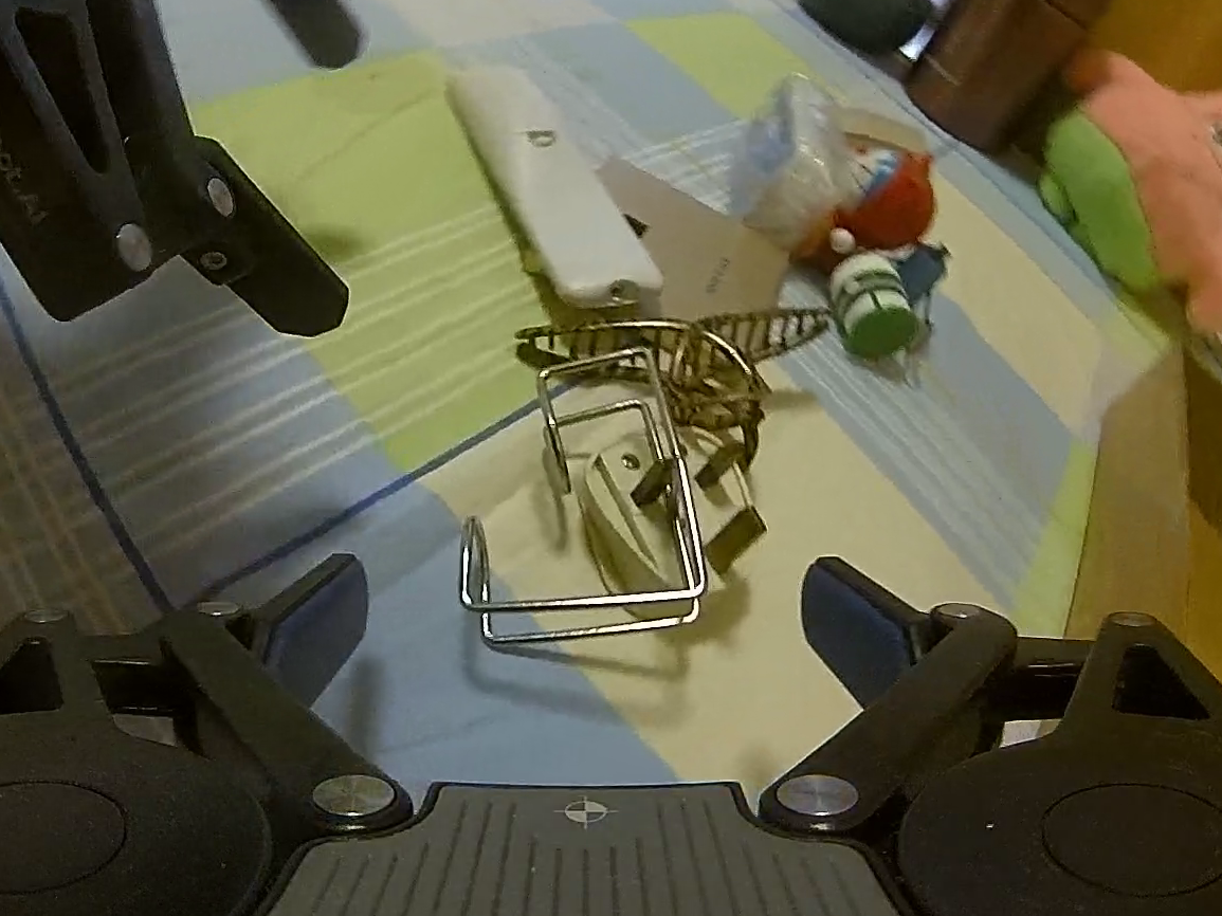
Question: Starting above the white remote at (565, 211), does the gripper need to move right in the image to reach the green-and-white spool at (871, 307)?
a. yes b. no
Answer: a.

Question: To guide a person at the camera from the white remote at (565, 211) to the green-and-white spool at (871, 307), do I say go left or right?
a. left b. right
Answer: b.

